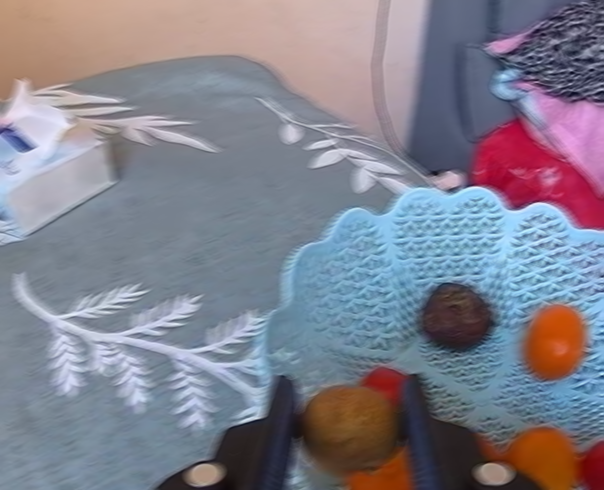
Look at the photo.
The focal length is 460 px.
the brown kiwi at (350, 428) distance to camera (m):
0.104
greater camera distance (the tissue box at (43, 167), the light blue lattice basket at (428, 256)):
tissue box
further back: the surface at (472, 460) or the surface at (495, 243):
surface at (495, 243)
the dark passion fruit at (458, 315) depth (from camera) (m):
0.221
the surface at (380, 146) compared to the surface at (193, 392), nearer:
surface at (193, 392)
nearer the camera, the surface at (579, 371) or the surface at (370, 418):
surface at (370, 418)
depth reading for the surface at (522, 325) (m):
0.239
